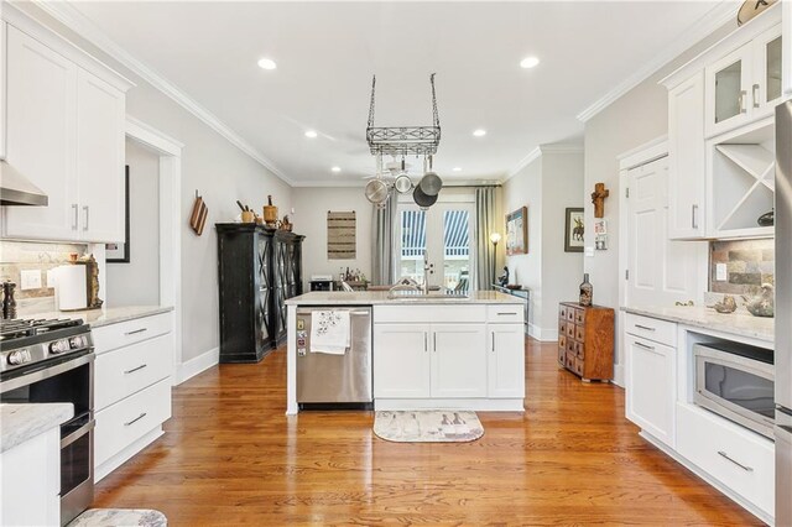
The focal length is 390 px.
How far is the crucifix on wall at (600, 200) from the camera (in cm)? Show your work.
Edge pixels: (602, 182), (594, 217)
True span ≈ 37.9 cm
Span in the image = √((602 − 594)² + (217 − 182)²) = 36 px
Depth = focal length × true span / span in the image = 390 × 37.9 / 36 = 410.6 cm
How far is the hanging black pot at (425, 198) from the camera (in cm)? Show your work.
Edge pixels: (413, 190), (435, 203)
True span ≈ 26.2 cm
Span in the image = √((435 − 413)² + (203 − 190)²) = 26 px
Depth = focal length × true span / span in the image = 390 × 26.2 / 26 = 393.0 cm
